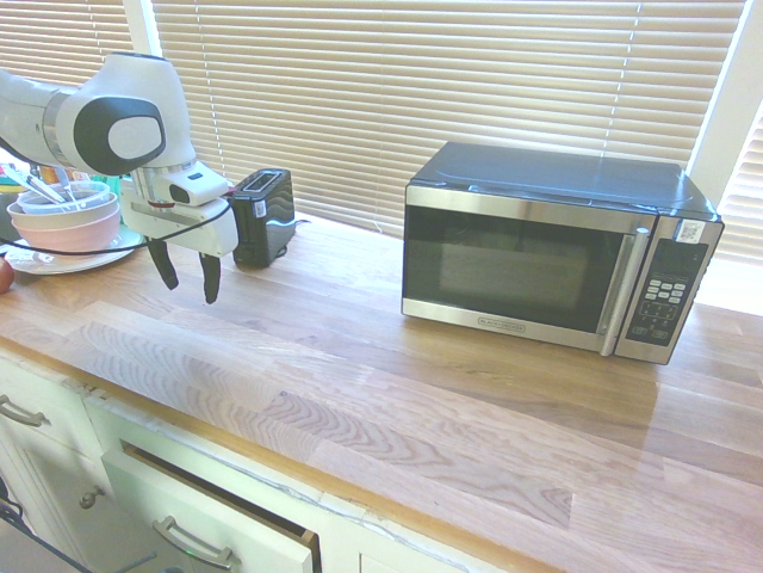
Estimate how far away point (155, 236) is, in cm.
70.6
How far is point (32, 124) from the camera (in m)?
0.519
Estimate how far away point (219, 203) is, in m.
0.645
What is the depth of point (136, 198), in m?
0.685
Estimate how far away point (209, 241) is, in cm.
65.3
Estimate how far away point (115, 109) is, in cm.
51.1
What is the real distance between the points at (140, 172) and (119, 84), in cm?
11.6
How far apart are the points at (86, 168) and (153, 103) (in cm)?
10.7
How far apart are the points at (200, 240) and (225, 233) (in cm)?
4.1
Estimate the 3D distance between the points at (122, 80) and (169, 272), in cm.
30.8
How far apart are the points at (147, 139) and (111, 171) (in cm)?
5.5
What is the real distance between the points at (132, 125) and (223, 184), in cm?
13.6
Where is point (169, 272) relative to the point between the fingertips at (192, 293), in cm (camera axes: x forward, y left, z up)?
0.0, 3.6, 3.2
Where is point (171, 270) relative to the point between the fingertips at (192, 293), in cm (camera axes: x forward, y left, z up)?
0.1, 3.5, 3.6
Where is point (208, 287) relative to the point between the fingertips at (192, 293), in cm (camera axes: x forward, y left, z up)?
-4.4, -4.1, 1.0
